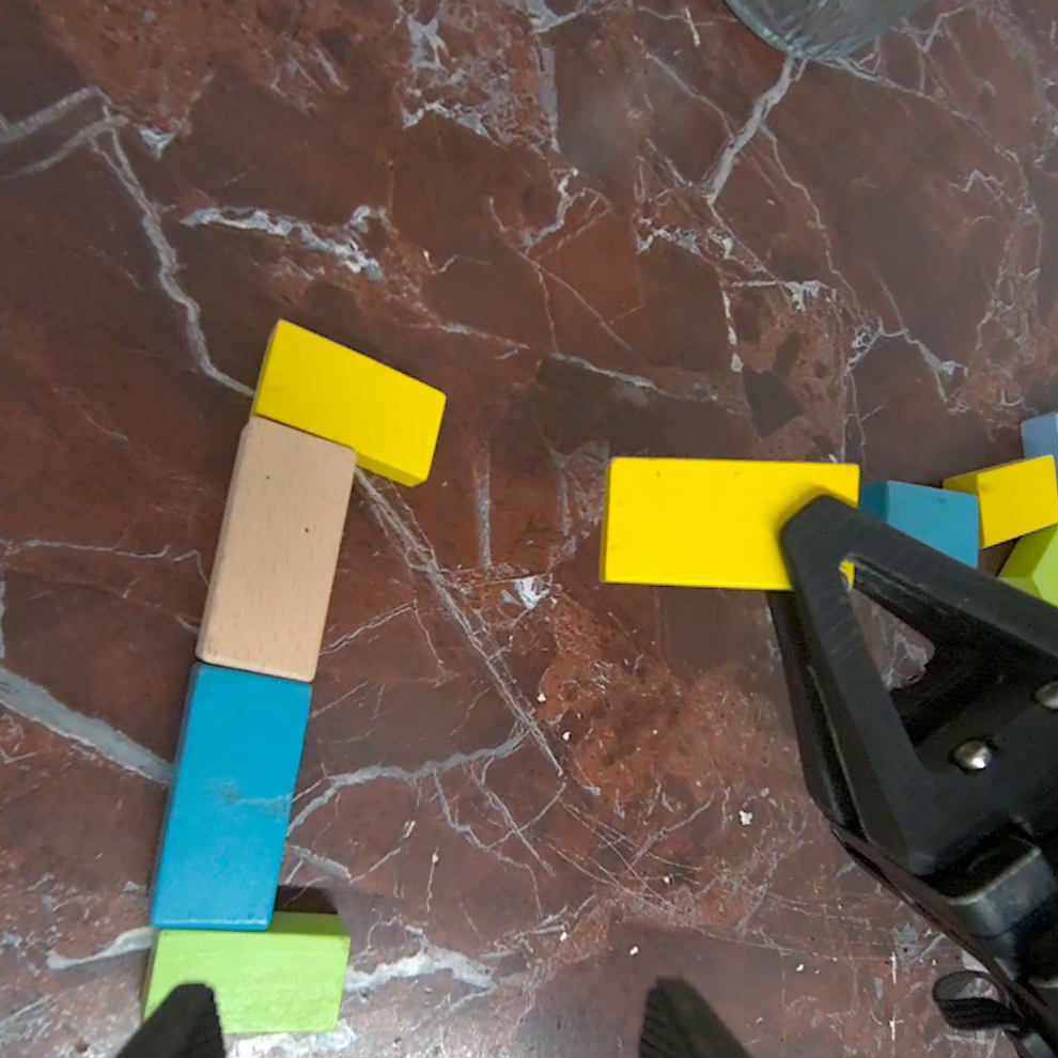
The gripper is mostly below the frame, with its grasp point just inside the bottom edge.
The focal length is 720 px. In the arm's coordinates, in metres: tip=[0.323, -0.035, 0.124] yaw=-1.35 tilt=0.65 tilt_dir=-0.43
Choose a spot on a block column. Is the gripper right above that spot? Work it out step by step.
Block column: pixel (236, 796)
Going straight down, the gripper lands at: (271, 837)
Offset right in the picture: about -0.008 m
Offset up in the picture: about 0.011 m
Picture right, in the arm's axes = (cos(yaw), sin(yaw)) = (cos(-1.35), sin(-1.35)) = (0.219, -0.976)
Picture up, in the arm's axes = (-sin(yaw), cos(yaw)) = (0.976, 0.219)
Move = offset right * picture right + offset up * picture up = -0.008 * (0.219, -0.976) + 0.011 * (0.976, 0.219) = (0.009, 0.010) m
Target = tip + move = (0.323, -0.035) + (0.009, 0.010) = (0.332, -0.025) m
Distance to move = sqrt(0.009^2 + 0.010^2) = 0.013 m
Lined up (within 0.02 m)? 0.013 < 0.02, so yes
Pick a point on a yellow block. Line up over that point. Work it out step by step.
Yellow block: pixel (686, 526)
Going straight down, the gripper lands at: (271, 837)
Offset right in the picture: about 0.093 m
Offset up in the picture: about 0.073 m
Picture right, in the arm's axes = (cos(yaw), sin(yaw)) = (cos(-1.35), sin(-1.35)) = (0.219, -0.976)
Picture up, in the arm's axes = (-sin(yaw), cos(yaw)) = (0.976, 0.219)
Move = offset right * picture right + offset up * picture up = 0.093 * (0.219, -0.976) + 0.073 * (0.976, 0.219) = (0.092, -0.075) m
Target = tip + move = (0.323, -0.035) + (0.092, -0.075) = (0.415, -0.110) m
Distance to move = sqrt(0.092^2 + (-0.075)^2) = 0.119 m
Lined up to begin with (within 0.02 m)? 0.119 >= 0.02, so no
